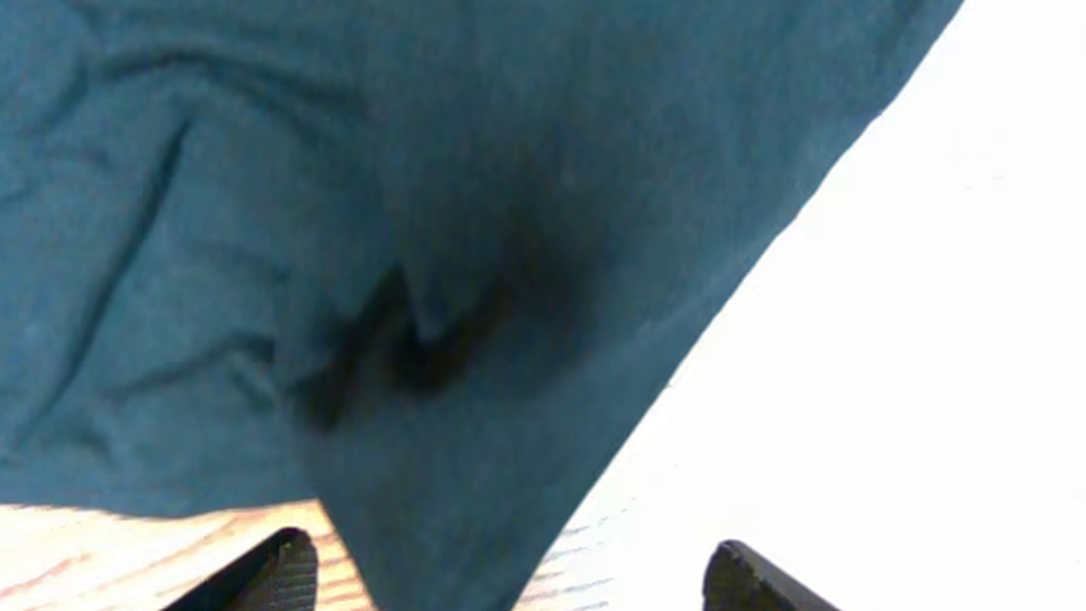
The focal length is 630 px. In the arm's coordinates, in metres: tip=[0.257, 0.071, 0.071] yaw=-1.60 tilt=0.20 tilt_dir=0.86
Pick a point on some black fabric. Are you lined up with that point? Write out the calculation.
Black fabric: at (334, 239)
Going straight down, the gripper lands at: (552, 393)
Gap right in the image ≈ -0.059 m
Gap up in the image ≈ 0.034 m
Image right, in the arm's axes = (cos(yaw), sin(yaw)) = (cos(-1.60), sin(-1.60)) = (-0.029, -1.000)
Image up, in the arm's axes = (-sin(yaw), cos(yaw)) = (1.000, -0.029)
Move = gap right × image right + gap up × image up = -0.059 × (-0.029, -1.000) + 0.034 × (1.000, -0.029) = (0.036, 0.058) m
Goal = tip + move = (0.257, 0.071) + (0.036, 0.058) = (0.293, 0.129) m
Length of the move = √(0.036² + 0.058²) = 0.068 m
Lined up (within 0.02 m)? 0.068 ≥ 0.02, so no
